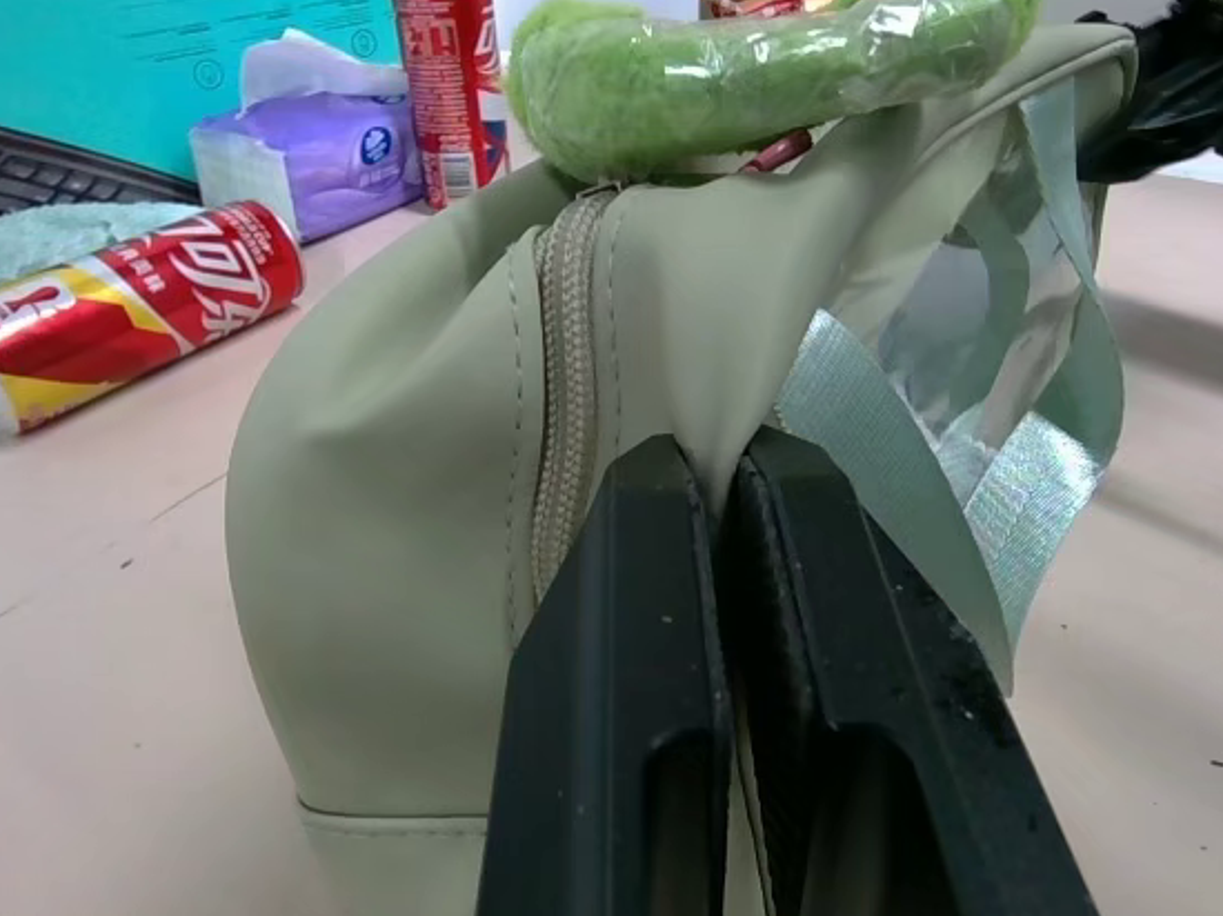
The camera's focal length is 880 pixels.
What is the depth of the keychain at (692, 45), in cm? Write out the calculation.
Actual span ~ 6.6 cm
Edges: (515, 32), (999, 68)
Span in pixels = sqrt((999 - 515)**2 + (68 - 32)**2) = 485 px
Distance = focal length * actual span / span in pixels = 880 * 6.6 / 485 = 12.0 cm
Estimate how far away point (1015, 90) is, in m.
0.15
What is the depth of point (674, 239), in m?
0.11
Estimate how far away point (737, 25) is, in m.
0.11
